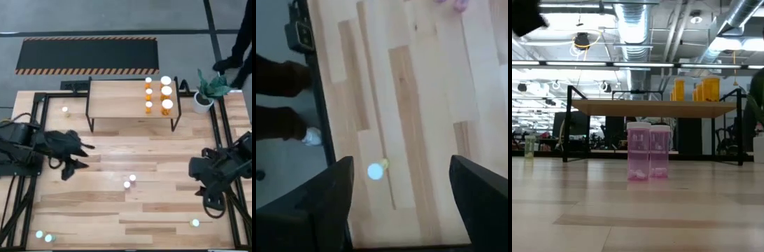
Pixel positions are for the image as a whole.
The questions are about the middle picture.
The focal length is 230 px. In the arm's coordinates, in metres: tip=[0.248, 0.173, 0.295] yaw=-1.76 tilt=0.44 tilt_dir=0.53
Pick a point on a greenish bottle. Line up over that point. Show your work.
Greenish bottle: pixel (375, 171)
Spot straight below the gripper: (438, 131)
Offset right in the image ≈ -0.095 m
Offset up in the image ≈ -0.064 m
Image right, in the arm's axes = (cos(yaw), sin(yaw)) = (cos(-1.76), sin(-1.76)) = (-0.188, -0.982)
Image up, in the arm's axes = (-sin(yaw), cos(yaw)) = (0.982, -0.188)
Move = offset right × image right + offset up × image up = -0.095 × (-0.188, -0.982) + (-0.064) × (0.982, -0.188) = (-0.045, 0.105) m
Target = tip + move = (0.248, 0.173) + (-0.045, 0.105) = (0.203, 0.278) m
Distance to move = √((-0.045)² + 0.105²) = 0.114 m
Lined up before moving (within 0.02 m)? 0.114 ≥ 0.02, so no
